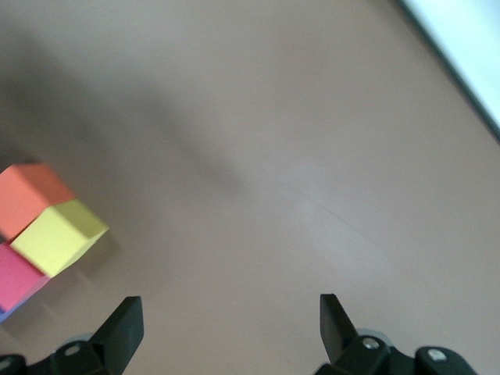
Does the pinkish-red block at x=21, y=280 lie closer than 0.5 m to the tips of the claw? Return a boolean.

true

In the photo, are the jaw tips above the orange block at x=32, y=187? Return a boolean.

false

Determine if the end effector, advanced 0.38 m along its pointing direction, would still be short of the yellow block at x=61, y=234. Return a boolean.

false

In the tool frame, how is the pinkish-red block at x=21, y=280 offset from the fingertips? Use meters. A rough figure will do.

left 0.25 m / down 0.07 m / forward 0.18 m

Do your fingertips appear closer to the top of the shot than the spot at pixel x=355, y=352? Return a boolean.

true

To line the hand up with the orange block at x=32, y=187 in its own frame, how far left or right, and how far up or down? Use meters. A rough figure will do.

left 0.24 m / up 0.04 m

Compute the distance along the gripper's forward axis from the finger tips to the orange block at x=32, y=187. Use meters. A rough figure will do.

0.18 m

